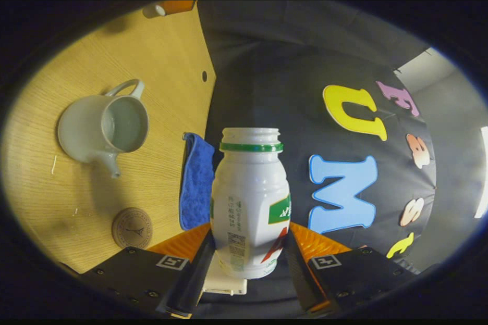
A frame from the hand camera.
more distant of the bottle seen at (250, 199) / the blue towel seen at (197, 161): blue towel
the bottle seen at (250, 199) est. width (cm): 5.1
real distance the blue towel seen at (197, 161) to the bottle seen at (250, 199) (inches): 11.4
